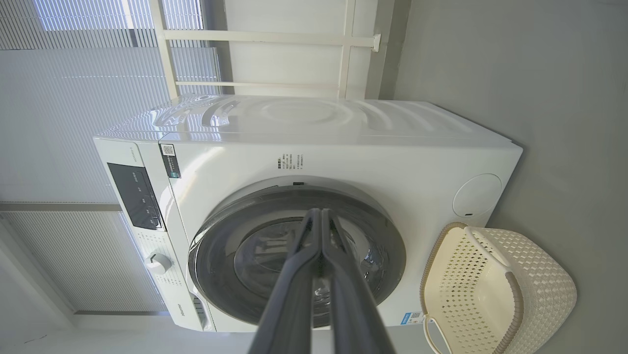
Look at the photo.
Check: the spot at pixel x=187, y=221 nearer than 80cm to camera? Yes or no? yes
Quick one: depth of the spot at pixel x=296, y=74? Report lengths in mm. 1117mm
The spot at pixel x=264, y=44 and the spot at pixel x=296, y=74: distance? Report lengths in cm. 18.4cm
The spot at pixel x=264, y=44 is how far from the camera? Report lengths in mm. 1049mm
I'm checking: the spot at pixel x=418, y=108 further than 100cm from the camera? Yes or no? no
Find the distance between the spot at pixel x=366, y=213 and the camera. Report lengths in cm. 41.4cm
